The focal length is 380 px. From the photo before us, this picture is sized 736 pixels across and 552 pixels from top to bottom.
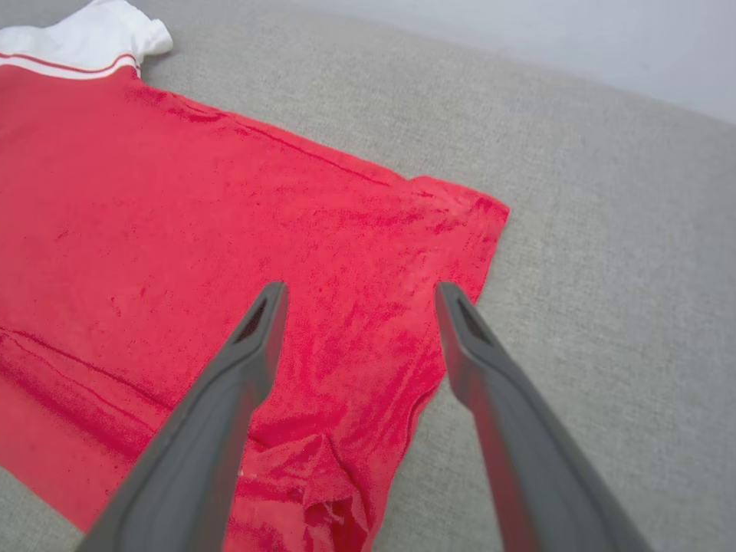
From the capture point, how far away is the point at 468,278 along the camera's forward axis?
0.214 metres

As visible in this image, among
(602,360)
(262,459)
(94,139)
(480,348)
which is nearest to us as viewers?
(480,348)

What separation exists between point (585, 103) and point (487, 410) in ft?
1.043

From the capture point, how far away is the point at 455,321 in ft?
0.304

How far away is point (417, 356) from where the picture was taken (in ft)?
0.637

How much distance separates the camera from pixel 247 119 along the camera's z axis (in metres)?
0.262

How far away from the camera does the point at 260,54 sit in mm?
310

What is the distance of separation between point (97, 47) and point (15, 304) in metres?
0.222

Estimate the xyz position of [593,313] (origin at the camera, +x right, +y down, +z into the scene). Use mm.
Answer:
(126, 21, 212)

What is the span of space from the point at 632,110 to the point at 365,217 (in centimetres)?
24.7

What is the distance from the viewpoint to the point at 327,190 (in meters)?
0.238

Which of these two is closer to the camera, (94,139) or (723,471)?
(723,471)

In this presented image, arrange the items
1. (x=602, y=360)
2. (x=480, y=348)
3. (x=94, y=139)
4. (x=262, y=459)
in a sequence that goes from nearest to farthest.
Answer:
(x=480, y=348) → (x=262, y=459) → (x=602, y=360) → (x=94, y=139)

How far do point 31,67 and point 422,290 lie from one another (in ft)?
1.177

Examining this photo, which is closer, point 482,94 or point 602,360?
point 602,360

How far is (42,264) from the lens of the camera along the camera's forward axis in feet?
0.700

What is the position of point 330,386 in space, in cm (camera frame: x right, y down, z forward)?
(-1.9, 5.4, 18.5)

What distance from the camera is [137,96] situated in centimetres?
27.5

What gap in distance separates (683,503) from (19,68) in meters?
0.524

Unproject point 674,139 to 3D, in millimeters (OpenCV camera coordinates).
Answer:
(235, -105, 287)

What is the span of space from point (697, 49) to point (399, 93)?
0.366m

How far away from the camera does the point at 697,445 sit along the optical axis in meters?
0.186

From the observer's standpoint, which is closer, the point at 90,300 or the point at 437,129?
the point at 90,300
